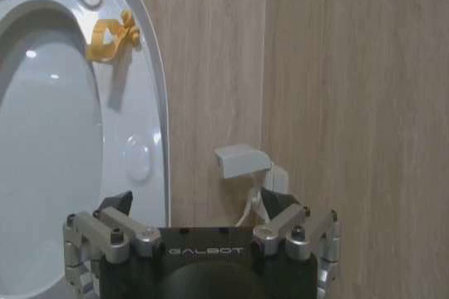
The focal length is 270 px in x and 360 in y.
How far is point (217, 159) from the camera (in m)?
0.67
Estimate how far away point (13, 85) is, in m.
0.40
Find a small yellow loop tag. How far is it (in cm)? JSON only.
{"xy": [101, 51], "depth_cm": 35.9}
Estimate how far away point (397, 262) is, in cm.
37.1
